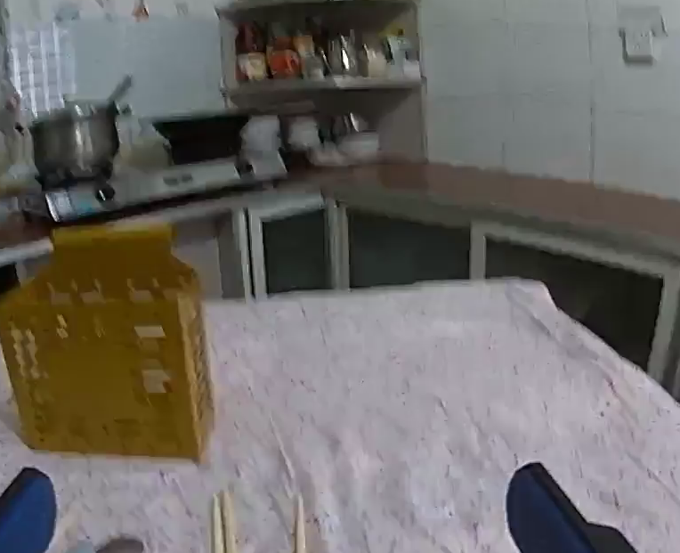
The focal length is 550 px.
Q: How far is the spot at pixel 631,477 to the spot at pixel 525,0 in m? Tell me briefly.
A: Best guess: 1.68 m.
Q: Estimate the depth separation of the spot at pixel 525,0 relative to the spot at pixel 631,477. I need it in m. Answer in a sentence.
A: That's about 1.23 m.
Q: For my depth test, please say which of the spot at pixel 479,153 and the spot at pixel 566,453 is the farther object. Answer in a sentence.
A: I think the spot at pixel 479,153.
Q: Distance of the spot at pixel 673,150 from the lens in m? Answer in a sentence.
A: Its depth is about 1.38 m.
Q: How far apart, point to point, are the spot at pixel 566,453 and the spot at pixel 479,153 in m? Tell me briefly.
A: Just about 1.61 m.
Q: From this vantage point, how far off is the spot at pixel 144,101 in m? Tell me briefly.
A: Close to 1.77 m.
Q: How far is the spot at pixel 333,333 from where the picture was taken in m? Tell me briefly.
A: Somewhere near 0.69 m.
